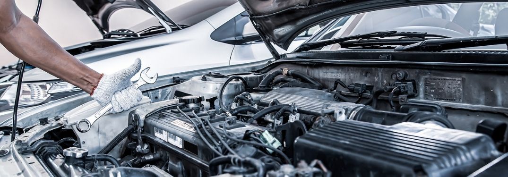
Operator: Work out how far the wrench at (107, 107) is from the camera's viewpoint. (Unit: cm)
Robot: 145.3 centimeters
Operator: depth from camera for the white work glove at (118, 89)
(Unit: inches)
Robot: 59.1 inches
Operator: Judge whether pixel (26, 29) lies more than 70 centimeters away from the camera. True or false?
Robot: true
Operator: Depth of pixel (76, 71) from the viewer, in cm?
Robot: 152.0 centimeters
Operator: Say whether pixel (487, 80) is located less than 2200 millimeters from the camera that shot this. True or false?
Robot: true
